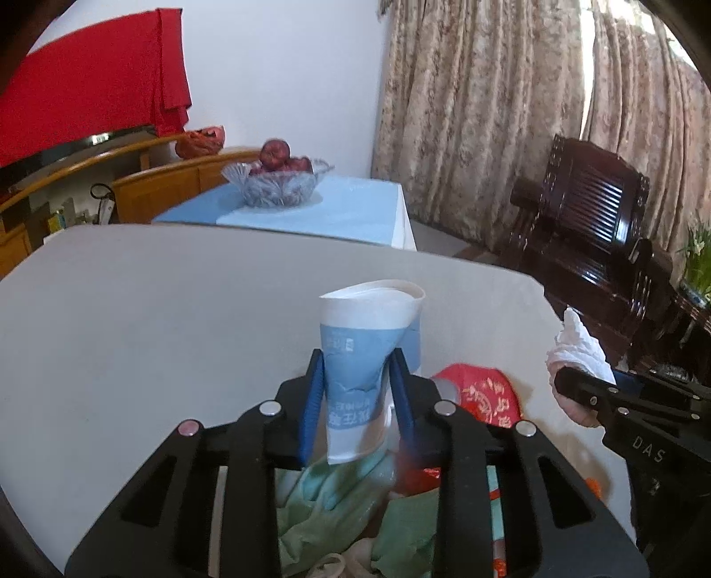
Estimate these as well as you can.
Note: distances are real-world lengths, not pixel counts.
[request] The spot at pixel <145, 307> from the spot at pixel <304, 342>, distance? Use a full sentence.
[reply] The segment joining the spot at pixel <145, 307> and the spot at pixel <304, 342> has a length of 0.208 metres.
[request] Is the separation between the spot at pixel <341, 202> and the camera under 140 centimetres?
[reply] Yep.
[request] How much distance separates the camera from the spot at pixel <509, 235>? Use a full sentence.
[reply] The distance between the lens and the spot at pixel <509, 235> is 1.063 metres.
